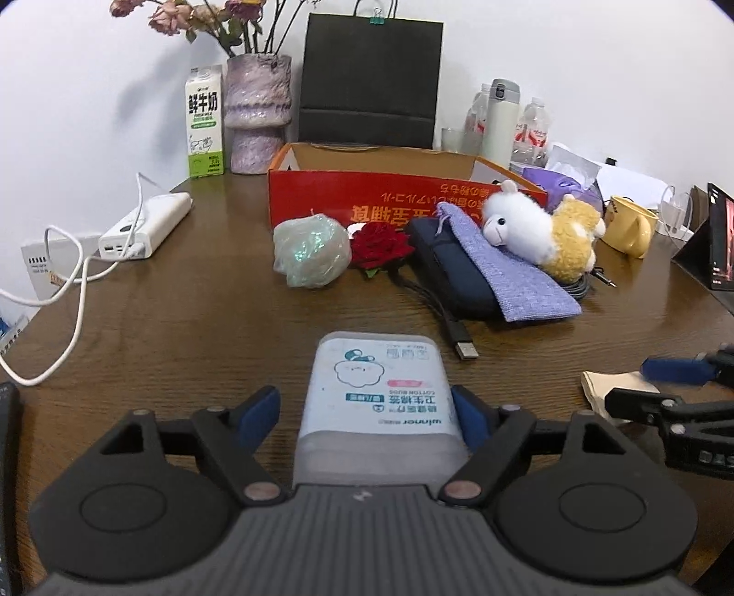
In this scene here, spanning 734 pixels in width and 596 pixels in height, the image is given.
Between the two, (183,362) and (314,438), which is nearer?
(314,438)

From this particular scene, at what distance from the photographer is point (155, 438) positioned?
0.235 ft

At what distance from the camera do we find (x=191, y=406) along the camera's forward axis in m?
0.166

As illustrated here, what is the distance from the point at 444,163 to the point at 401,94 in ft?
0.509

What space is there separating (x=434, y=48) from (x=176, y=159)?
0.600m

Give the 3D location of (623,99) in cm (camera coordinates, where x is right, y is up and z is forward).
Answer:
(71.0, 57.0, 60.2)

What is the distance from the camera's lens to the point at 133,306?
0.772 feet

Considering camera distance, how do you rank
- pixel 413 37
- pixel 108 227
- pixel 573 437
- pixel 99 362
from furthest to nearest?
pixel 108 227 > pixel 413 37 > pixel 99 362 > pixel 573 437

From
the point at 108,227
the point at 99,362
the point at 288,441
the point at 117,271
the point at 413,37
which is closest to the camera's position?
the point at 288,441

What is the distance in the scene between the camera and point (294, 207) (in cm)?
34.1

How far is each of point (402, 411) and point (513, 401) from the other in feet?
0.333

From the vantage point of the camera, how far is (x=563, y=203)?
0.301 metres

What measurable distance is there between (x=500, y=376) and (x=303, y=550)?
186mm

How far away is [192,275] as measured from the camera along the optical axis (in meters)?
0.278

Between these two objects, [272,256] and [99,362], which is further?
[272,256]

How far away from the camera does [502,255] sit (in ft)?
0.966

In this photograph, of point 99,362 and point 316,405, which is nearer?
point 316,405

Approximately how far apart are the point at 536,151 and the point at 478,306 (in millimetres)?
635

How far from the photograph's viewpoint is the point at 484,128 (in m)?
0.584

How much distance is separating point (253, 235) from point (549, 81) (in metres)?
0.767

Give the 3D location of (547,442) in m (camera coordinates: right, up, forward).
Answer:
(0.052, -0.039, 0.083)

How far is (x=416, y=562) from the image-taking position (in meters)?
0.041

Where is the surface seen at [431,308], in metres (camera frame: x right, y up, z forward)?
(0.051, -0.001, 0.259)
